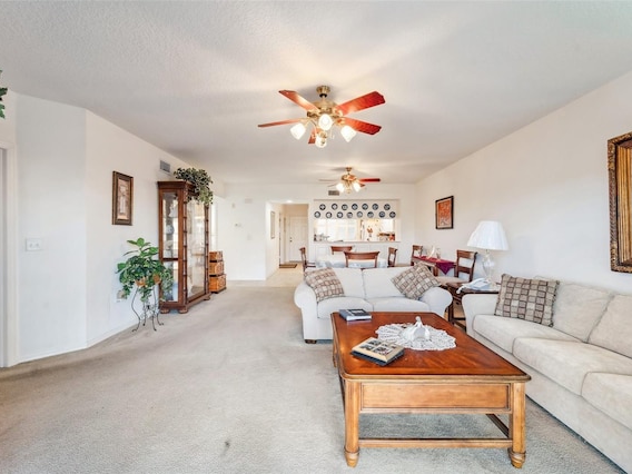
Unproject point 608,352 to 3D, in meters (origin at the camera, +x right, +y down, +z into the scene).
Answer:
(1.93, 0.76, 1.94)

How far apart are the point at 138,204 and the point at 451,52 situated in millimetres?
3950

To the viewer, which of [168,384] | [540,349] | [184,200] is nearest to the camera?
[540,349]

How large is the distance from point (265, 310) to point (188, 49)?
3500 millimetres

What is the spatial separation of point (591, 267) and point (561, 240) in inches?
15.1

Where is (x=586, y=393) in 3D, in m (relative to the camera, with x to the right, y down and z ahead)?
(1.51, 0.87, 1.63)

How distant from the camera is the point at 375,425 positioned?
187 cm

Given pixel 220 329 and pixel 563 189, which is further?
pixel 220 329

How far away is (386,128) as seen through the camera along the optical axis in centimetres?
354

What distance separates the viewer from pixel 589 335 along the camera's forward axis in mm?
2174

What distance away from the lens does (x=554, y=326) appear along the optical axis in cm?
244

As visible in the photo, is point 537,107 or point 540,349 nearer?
point 540,349

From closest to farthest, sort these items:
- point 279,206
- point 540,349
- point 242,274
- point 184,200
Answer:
point 540,349, point 184,200, point 242,274, point 279,206

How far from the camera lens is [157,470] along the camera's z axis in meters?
1.51

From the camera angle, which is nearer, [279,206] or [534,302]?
[534,302]

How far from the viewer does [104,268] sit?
10.9ft

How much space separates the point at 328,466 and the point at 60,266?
315cm

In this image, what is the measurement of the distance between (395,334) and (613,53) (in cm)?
250

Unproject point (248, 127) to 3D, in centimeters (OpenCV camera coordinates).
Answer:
(-80, -131, 348)

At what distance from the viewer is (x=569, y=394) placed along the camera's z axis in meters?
1.79

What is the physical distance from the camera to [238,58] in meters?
2.09

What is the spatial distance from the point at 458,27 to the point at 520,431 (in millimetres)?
2305

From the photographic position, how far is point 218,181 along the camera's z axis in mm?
6787
